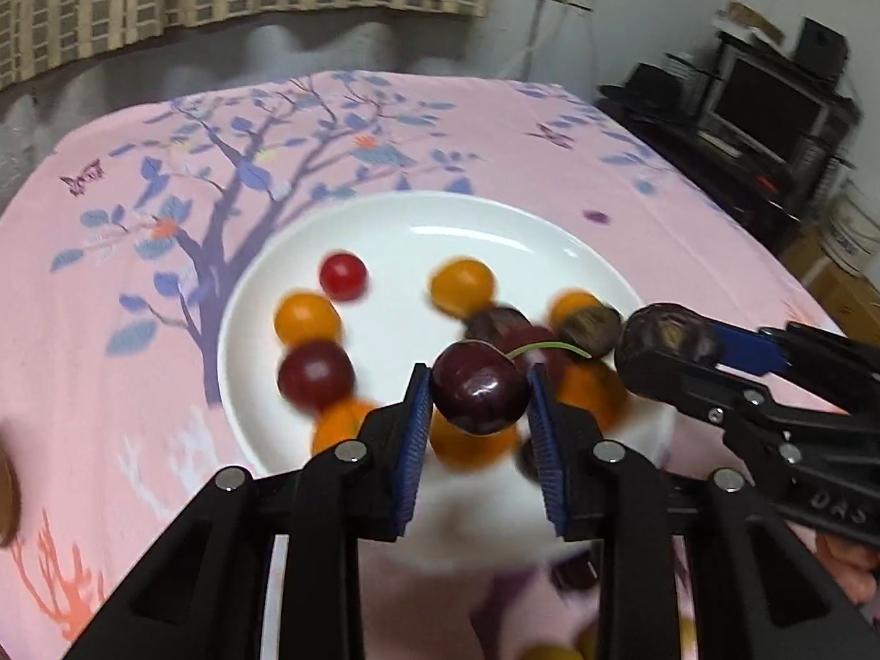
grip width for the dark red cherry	30 mm.
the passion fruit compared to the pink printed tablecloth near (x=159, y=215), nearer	The passion fruit.
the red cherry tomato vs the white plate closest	The red cherry tomato.
